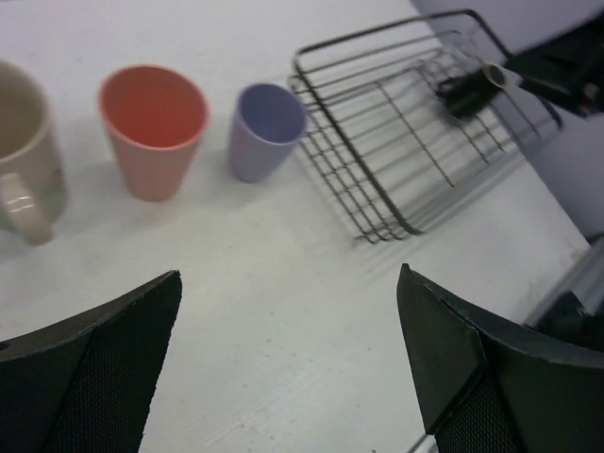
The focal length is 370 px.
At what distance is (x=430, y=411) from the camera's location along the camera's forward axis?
11.3 centimetres

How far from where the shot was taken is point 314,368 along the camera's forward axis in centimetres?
40.1

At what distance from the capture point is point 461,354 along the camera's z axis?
9.4 cm

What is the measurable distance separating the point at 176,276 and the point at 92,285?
0.262 m

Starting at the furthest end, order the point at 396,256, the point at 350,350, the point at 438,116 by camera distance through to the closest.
the point at 438,116 → the point at 396,256 → the point at 350,350

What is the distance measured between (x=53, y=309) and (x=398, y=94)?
22.21 inches

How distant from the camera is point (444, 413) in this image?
105 mm

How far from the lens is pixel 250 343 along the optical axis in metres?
0.385

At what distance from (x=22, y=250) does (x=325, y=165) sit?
35.1cm

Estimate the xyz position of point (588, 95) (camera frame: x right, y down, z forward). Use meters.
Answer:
(0.268, -0.128, 0.348)

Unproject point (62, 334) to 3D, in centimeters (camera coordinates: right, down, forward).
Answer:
(-5.7, 2.4, 8.4)

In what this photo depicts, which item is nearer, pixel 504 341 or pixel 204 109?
pixel 504 341

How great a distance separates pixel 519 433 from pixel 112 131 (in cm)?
30.6

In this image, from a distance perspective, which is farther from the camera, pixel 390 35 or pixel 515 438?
pixel 390 35

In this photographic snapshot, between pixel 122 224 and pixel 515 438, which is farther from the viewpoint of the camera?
pixel 122 224

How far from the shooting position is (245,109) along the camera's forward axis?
400 mm

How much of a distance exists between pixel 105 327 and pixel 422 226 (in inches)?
19.33

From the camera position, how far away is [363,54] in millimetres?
594

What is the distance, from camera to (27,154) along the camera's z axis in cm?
24.4

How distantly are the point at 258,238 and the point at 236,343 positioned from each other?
0.120 m

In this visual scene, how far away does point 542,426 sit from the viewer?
0.067 m

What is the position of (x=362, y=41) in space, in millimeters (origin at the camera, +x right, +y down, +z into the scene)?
(95, -325, 634)

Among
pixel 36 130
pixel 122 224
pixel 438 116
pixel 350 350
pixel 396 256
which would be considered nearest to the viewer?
pixel 36 130
